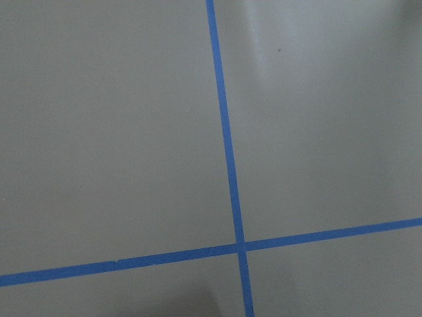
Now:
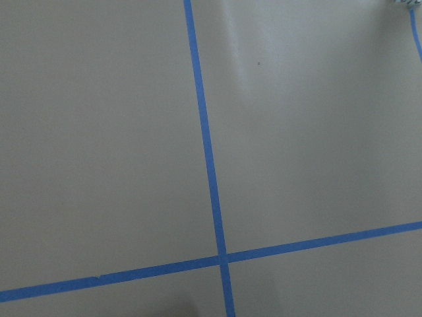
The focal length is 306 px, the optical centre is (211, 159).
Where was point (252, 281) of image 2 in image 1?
[269, 270]
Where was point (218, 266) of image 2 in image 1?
[236, 254]
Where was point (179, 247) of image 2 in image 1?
[197, 234]
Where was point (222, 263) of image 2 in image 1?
[240, 252]
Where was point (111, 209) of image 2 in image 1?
[130, 194]
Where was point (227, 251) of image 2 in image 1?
[246, 240]
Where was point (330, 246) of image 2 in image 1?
[348, 237]
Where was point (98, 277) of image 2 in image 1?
[116, 261]
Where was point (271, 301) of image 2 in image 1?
[288, 291]
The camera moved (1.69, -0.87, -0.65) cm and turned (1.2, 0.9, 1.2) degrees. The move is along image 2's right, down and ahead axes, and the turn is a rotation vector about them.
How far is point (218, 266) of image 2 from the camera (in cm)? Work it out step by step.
Same point in image 1: (236, 254)
Lens distortion: small
Without the rotation = (236, 254) rotated by (-1.2, -0.9, -1.2) degrees = (233, 260)
Shift in x = 233 - 218 = 15 px
Pixels from centre = 233 - 211 = 22 px
Depth = (focal length × move right - pixels from centre × move ahead) / shift = (306 × 1.69 - 22 × (-0.65)) / 15 = (517.14 - (-14.3)) / 15 = 531.44 / 15 = 35.4 cm
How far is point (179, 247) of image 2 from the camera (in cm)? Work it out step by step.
Same point in image 1: (197, 234)
Lens distortion: small
Without the rotation = (197, 234) rotated by (-1.2, -0.9, -1.2) degrees = (194, 241)
Shift in x = 194 - 179 = 15 px
Pixels from centre = 194 - 211 = -17 px
Depth = (focal length × move right - pixels from centre × move ahead) / shift = (306 × 1.69 - (-17) × (-0.65)) / 15 = (517.14 - 11.05) / 15 = 506.09 / 15 = 33.7 cm
